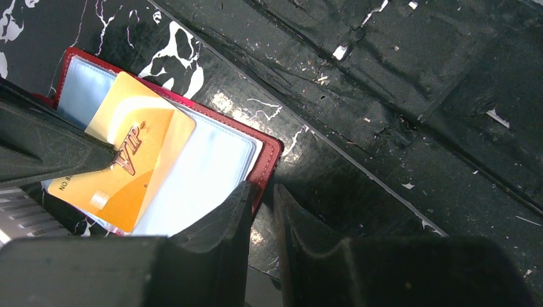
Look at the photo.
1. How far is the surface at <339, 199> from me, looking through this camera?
14.4 centimetres.
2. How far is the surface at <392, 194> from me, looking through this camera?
13.6 centimetres.
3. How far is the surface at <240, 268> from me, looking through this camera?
10.1 centimetres.
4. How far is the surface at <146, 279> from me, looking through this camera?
3.2 centimetres.
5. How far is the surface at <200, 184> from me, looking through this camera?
15.6 centimetres.
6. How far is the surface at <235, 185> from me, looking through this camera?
15.0 centimetres.
